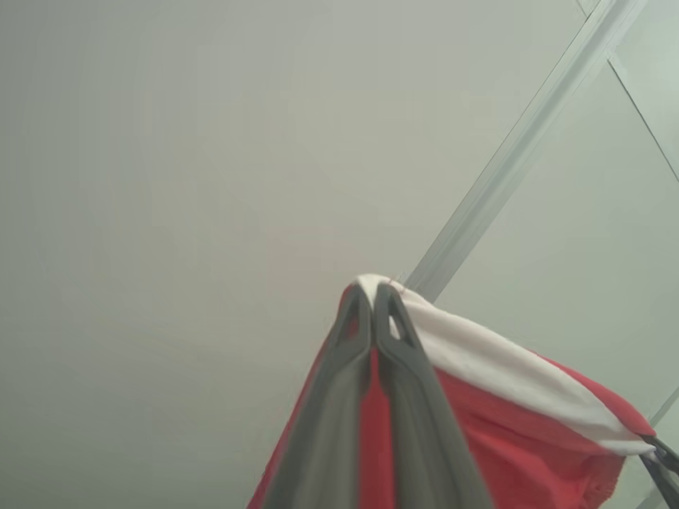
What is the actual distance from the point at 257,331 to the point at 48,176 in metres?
0.278

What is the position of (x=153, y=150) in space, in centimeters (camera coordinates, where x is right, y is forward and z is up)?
(-19.4, 38.9, 11.0)

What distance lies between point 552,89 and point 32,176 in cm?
62.8

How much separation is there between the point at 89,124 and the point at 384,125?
310 millimetres

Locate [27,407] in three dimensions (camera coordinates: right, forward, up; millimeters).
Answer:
(-380, 442, -187)

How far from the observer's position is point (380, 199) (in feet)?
1.516

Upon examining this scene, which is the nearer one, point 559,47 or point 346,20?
point 346,20

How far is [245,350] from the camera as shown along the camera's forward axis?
48.8 centimetres

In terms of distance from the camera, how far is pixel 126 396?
1.550 feet

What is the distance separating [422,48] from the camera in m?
0.423

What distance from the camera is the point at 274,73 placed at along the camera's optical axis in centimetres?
39.8

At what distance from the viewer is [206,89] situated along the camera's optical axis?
1.264 feet

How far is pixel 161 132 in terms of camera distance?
386 millimetres

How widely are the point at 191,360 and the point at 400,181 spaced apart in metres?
0.367

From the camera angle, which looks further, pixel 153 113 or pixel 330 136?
pixel 330 136

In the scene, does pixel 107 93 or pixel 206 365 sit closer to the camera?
pixel 107 93

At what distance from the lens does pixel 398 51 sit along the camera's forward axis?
1.375 feet

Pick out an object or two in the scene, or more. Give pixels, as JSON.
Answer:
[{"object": "garment", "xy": [512, 425]}]
